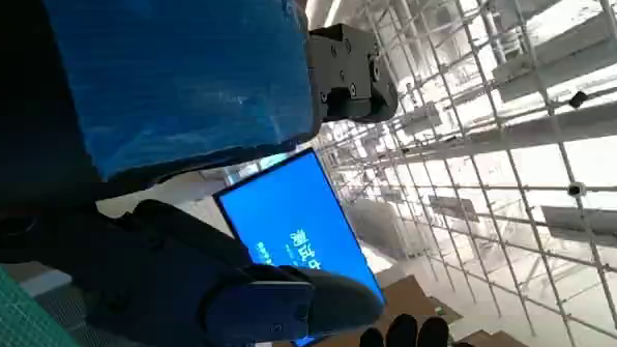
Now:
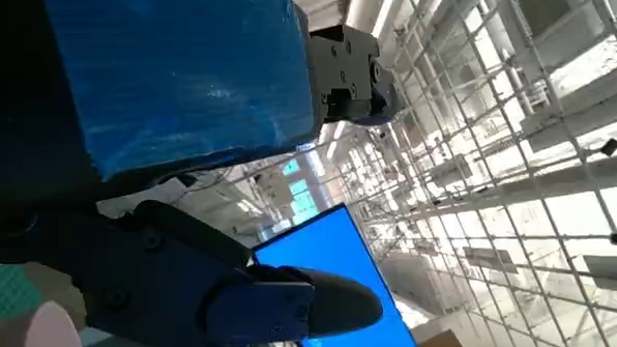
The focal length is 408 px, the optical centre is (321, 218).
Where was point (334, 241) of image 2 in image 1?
[302, 187]
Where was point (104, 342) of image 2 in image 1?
[61, 288]
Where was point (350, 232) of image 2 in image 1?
[318, 178]
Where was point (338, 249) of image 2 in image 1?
[305, 195]
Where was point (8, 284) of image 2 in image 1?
out of view
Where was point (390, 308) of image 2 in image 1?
[357, 254]
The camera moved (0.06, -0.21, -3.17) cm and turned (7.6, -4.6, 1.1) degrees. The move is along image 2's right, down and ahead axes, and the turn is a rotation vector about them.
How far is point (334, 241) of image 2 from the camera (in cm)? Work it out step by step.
Match in image 1: (302, 187)
Lens distortion: small
Without the rotation = (302, 187) rotated by (-7.6, 4.6, -1.1) degrees = (335, 241)
Shift in x = 335 − 334 = 1 px, too small to triangulate
Depth ≈ 134.6 cm
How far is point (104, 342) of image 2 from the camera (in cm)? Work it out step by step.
Match in image 1: (61, 288)
Lens distortion: small
Without the rotation = (61, 288) rotated by (-7.6, 4.6, -1.1) degrees = (99, 345)
Shift in x = 99 − 104 = -5 px, too small to triangulate
Depth ≈ 139.7 cm
